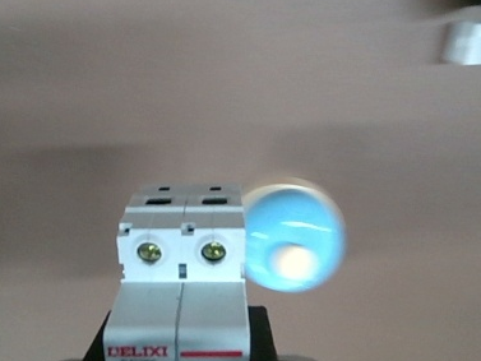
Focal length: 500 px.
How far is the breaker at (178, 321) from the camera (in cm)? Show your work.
True size: about 3.4 cm
Endpoints: (107, 321), (248, 321)
Size in pixels = 248 - 107 = 141 px
Depth = focal length * true size / size in pixels = 500 * 3.4 / 141 = 12.1 cm
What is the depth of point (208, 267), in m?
0.134
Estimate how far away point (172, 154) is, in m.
0.280
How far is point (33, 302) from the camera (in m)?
0.310
